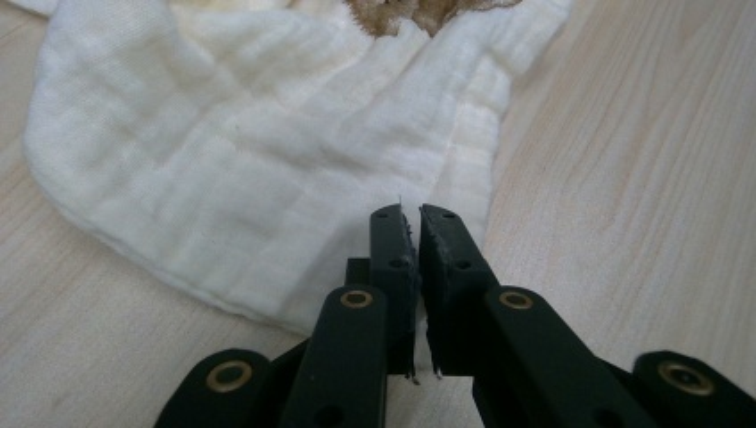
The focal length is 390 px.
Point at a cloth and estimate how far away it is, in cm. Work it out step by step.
Pixel: (238, 122)
Endpoints: (29, 165), (491, 165)
Size in pixels = 491 - 29 = 462 px
True size: about 12.8 cm
Distance from the camera = focal length * true size / size in pixels = 390 * 12.8 / 462 = 10.8 cm
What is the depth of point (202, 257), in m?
0.106
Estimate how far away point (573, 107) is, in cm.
14.3
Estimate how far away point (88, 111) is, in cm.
9.2
